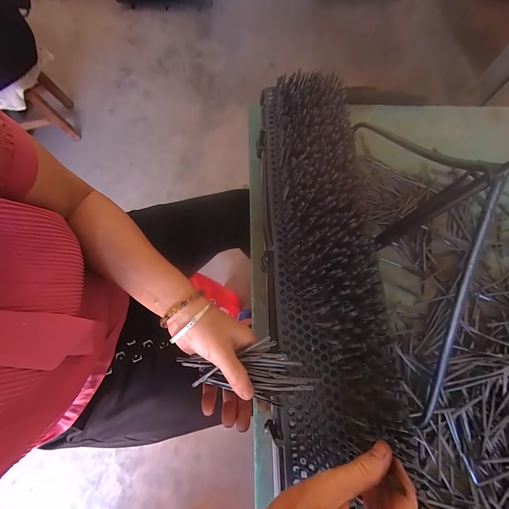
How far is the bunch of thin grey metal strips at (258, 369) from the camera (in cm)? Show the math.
Opposite edges: (176, 358), (316, 381)
Physical size ≈ 15.5 cm
Size in the image = √((316 − 176)² + (381 − 358)²) = 142 px
Focal length ≈ 240 px
Depth = focal length × physical size / size in the image = 240 × 15.5 / 142 = 26.2 cm
